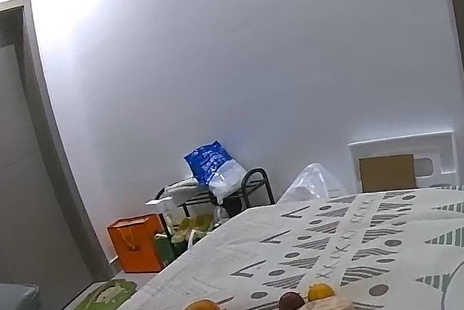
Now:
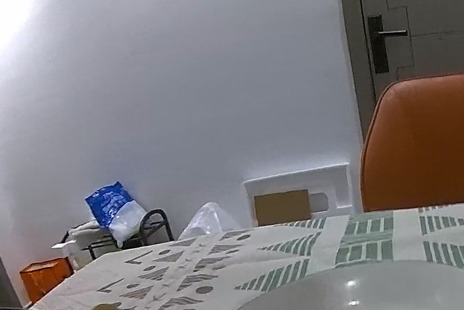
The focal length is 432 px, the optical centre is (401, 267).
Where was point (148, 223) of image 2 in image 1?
[248, 181]
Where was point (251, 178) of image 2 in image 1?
[356, 141]
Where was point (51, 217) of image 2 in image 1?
[144, 174]
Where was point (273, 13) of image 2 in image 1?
out of view
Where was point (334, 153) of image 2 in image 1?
[439, 121]
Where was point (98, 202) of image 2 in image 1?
[197, 161]
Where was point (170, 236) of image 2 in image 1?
[272, 195]
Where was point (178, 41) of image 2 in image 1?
[280, 7]
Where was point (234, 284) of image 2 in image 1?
[423, 239]
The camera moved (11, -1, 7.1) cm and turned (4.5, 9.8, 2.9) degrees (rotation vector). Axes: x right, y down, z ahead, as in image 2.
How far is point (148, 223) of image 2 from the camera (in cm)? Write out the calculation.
Match in image 1: (248, 181)
Lens distortion: too large to triangulate
Depth: about 180.7 cm
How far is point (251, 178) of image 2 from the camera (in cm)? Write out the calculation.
Match in image 1: (356, 141)
Lens distortion: too large to triangulate
Depth: about 179.4 cm
